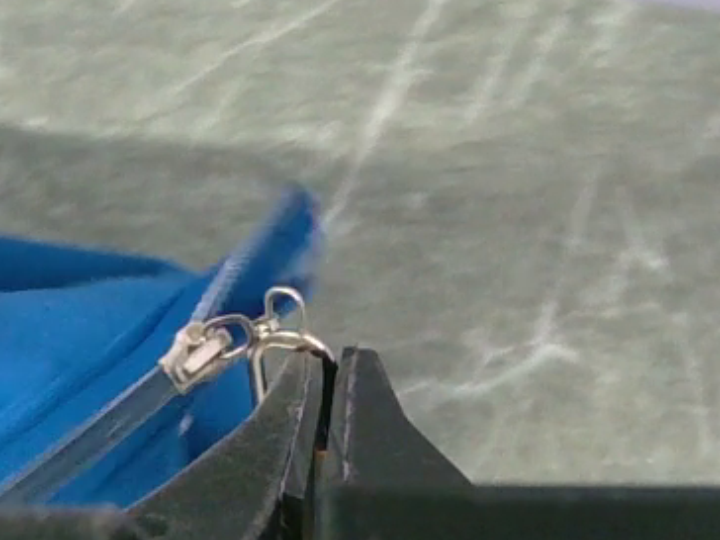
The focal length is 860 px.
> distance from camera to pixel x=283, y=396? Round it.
Close to 5 inches.
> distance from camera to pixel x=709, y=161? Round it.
Close to 17 inches.
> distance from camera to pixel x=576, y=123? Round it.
Close to 17 inches.
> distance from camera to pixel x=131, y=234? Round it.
Close to 17 inches.
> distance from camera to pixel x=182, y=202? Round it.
Close to 17 inches.
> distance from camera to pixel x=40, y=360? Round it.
Close to 13 inches.
